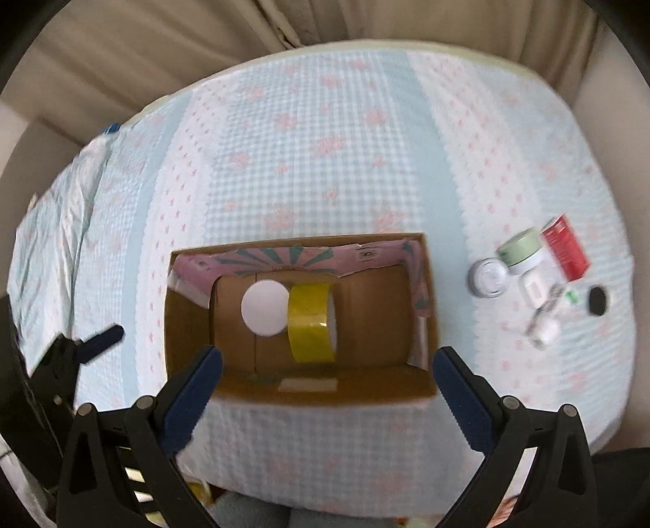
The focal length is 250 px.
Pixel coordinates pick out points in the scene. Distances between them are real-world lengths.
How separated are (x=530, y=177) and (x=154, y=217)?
2.381 feet

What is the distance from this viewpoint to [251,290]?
299mm

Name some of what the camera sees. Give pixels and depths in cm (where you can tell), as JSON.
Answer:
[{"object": "clear-lidded jar", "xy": [488, 278]}, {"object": "open cardboard box", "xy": [429, 325], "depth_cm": 22.2}, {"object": "yellow tape roll", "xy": [311, 323], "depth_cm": 24.5}, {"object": "green-lidded jar", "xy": [522, 250], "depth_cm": 24.8}, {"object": "red box", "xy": [567, 248]}, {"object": "white round jar", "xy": [265, 308], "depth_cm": 29.3}]

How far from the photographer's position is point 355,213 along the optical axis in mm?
344

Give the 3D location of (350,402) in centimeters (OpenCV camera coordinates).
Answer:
(2.3, 12.2, 21.5)

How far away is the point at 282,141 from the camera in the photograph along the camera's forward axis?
15.51 inches

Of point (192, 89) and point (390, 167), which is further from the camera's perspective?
point (192, 89)

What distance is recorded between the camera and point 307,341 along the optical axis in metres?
0.249

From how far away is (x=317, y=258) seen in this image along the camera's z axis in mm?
281

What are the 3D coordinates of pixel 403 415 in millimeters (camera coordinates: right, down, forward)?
(101, 185, 279)

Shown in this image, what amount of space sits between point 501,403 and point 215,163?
0.518 meters

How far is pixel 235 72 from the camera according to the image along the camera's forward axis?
475mm

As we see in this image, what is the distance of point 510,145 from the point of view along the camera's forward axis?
316 millimetres

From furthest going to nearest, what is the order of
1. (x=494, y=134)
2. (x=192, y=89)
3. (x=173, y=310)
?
(x=192, y=89)
(x=494, y=134)
(x=173, y=310)

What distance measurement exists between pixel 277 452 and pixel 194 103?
0.797 m

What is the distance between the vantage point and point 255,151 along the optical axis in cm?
40.0

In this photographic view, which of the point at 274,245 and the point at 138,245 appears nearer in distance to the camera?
the point at 274,245

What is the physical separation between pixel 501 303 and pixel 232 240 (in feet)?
1.355
